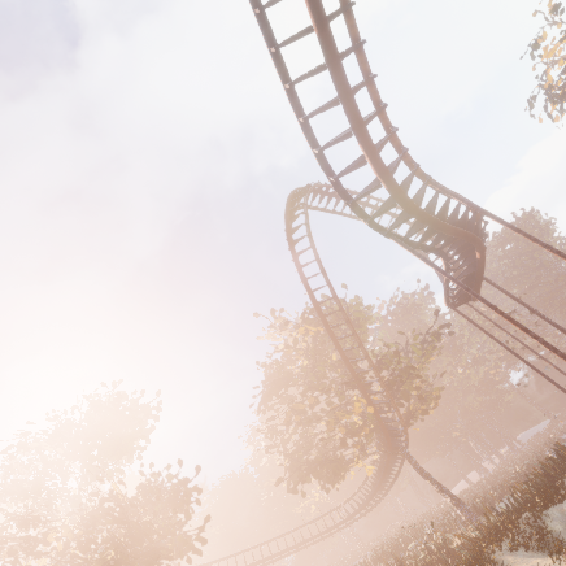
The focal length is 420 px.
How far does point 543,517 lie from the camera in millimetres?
15958

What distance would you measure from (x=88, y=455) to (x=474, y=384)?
63.7 meters

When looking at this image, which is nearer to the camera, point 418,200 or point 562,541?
point 418,200

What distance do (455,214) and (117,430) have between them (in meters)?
20.1

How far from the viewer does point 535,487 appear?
20117 millimetres

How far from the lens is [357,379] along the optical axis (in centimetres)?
2701

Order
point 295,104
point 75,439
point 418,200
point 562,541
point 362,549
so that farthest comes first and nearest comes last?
1. point 362,549
2. point 75,439
3. point 562,541
4. point 418,200
5. point 295,104

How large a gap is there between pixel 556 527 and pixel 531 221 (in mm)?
69368

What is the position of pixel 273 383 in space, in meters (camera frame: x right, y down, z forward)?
(-0.94, 7.93, 32.43)

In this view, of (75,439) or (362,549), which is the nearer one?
(75,439)

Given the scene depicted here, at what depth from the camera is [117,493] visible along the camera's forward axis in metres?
17.7

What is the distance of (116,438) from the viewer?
2216 centimetres

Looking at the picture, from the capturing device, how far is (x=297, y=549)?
42617mm

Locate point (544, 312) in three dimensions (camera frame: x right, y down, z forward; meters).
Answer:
(44.26, 5.20, 76.16)

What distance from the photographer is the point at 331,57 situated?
10.4 metres

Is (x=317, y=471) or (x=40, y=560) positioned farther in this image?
(x=317, y=471)

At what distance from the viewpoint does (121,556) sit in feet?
58.1

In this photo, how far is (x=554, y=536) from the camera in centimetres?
1517

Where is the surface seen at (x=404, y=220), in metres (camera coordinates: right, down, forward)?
(3.76, -1.97, 13.68)

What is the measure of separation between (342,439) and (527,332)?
62.2ft

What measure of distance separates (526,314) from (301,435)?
226 ft

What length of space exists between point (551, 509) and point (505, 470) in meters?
42.8

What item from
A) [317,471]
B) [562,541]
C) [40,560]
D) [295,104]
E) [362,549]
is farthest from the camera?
[362,549]
